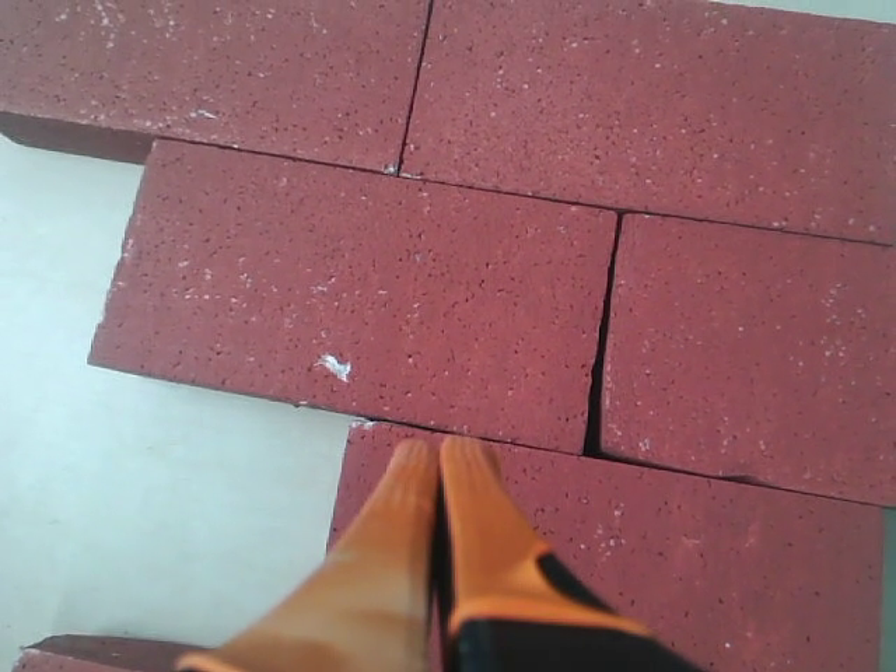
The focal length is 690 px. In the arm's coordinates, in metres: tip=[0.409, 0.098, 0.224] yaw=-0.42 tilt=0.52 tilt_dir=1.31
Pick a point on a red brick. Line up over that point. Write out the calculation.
Red brick: pixel (748, 577)
Where the gripper would land: (476, 445)
Offset right in the picture: about 0.115 m
Offset up in the picture: about -0.052 m
Picture right, in the arm's axes = (cos(yaw), sin(yaw)) = (cos(-0.42), sin(-0.42)) = (0.913, -0.408)
Picture up, in the arm's axes = (-sin(yaw), cos(yaw)) = (0.408, 0.913)
Move = offset right * picture right + offset up * picture up = 0.115 * (0.913, -0.408) + (-0.052) * (0.408, 0.913) = (0.084, -0.094) m
New position = tip + move = (0.409, 0.098) + (0.084, -0.094) = (0.493, 0.004) m
Length of the move = sqrt(0.084^2 + (-0.094)^2) = 0.126 m
Lined up already (within 0.02 m)? 0.126 >= 0.02, so no
